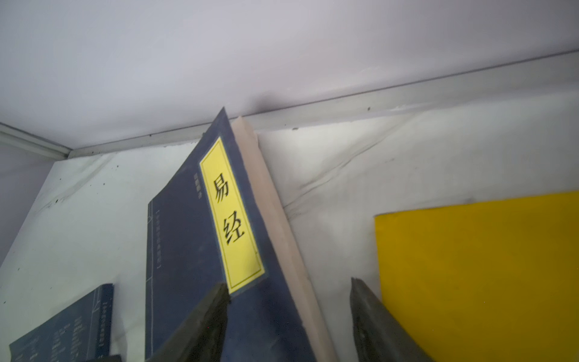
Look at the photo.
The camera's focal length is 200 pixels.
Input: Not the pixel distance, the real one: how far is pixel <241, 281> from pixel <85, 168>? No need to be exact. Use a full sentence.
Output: The Euclidean distance from pixel <241, 281> to pixel <85, 168> measures 40 cm.
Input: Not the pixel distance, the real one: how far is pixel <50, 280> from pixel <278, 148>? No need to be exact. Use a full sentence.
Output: The Euclidean distance from pixel <50, 280> to pixel <278, 148> measures 36 cm.
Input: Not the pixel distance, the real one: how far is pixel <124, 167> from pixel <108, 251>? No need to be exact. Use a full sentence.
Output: The Euclidean distance from pixel <124, 167> to pixel <108, 251> measures 10 cm.
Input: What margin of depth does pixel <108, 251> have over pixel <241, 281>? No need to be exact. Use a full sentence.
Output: The front-to-back separation from pixel <241, 281> back to pixel <108, 251> is 11 cm.
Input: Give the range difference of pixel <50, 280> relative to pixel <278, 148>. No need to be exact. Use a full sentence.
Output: Along the optical axis, pixel <50, 280> lies beyond pixel <278, 148> by 11 cm.
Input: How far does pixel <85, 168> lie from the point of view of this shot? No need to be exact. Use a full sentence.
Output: Looking through the camera, pixel <85, 168> is about 35 cm away.
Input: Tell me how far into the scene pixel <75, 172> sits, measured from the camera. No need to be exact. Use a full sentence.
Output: Along the camera's viewing axis, pixel <75, 172> is 36 cm out.
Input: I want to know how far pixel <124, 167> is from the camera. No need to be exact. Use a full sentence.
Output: Pixel <124, 167> lies at roughly 28 cm from the camera.
